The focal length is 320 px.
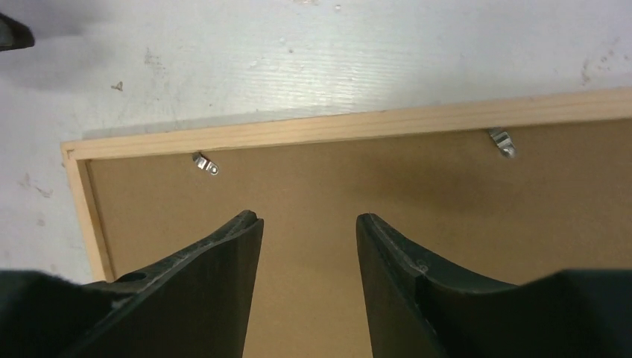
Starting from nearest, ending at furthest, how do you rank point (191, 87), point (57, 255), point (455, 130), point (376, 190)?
point (455, 130)
point (376, 190)
point (191, 87)
point (57, 255)

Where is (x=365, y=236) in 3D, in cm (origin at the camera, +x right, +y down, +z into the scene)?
(2.1, 2.3, 13.2)

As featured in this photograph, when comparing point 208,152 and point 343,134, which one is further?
point 208,152

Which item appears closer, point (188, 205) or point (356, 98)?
point (356, 98)

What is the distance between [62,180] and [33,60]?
102 mm

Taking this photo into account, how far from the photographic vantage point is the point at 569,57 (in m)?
0.179

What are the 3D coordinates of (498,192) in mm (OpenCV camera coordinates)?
(114, 9, 199)

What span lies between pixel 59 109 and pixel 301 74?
21.2cm

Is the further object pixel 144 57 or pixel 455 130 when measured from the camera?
pixel 144 57

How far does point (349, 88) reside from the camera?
0.689ft

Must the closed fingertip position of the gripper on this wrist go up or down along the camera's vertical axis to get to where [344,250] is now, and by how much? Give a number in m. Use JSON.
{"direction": "down", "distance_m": 0.032}

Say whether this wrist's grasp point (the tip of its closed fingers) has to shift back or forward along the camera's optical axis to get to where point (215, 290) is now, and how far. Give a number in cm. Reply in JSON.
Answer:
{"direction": "back", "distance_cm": 6.1}

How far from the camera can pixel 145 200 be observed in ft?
0.846

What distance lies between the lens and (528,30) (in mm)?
180

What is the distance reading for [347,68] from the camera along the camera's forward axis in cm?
20.8

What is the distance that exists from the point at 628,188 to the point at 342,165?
0.540ft

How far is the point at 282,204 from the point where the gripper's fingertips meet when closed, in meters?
0.083

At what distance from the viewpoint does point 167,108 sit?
244 millimetres

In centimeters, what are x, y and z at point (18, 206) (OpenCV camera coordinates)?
(-28.1, 2.6, 30.4)

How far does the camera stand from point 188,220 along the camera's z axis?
0.827 feet

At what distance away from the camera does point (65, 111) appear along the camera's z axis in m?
0.267

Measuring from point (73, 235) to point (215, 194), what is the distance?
16.3cm

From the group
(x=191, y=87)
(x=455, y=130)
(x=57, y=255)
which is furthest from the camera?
(x=57, y=255)

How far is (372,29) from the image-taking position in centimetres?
19.9

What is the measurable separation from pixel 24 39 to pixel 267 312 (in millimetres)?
256

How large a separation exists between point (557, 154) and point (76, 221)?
37.7cm

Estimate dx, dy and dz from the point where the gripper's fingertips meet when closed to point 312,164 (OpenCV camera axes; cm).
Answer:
(0.2, -2.8, 7.0)
